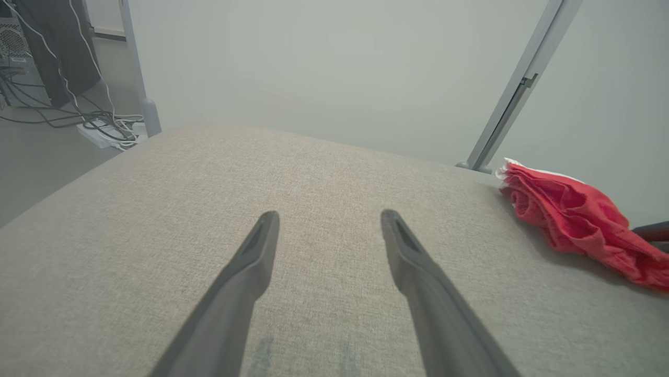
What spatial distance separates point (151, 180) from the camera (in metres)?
0.254

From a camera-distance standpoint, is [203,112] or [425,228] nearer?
[425,228]

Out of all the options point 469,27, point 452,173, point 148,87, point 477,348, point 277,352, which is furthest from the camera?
point 148,87

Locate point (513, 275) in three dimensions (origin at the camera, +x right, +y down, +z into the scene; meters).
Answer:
(0.151, 0.078, 0.214)

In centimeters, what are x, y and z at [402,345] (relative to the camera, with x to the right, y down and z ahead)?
(4.2, 10.0, 15.8)

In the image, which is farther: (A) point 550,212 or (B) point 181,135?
(B) point 181,135

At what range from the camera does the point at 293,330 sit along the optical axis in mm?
153

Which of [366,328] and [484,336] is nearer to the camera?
[484,336]

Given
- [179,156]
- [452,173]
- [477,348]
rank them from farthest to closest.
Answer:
[452,173] → [179,156] → [477,348]

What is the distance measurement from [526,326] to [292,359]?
0.163 m

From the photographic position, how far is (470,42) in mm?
571

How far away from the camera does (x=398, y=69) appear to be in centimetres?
61.6

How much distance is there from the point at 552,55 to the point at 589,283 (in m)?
0.584

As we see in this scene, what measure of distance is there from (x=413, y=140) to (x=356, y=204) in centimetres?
50.9

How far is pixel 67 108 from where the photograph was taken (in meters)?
1.017

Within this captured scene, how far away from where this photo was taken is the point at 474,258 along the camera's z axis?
0.223 metres

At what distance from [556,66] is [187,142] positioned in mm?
786

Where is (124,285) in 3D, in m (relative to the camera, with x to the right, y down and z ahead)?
(-0.134, 0.066, 0.161)

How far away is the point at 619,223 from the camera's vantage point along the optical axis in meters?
0.214

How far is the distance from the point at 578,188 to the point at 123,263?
0.379m

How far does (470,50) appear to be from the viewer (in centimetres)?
57.9

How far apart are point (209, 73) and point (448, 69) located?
593 millimetres

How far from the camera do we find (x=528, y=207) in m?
0.269
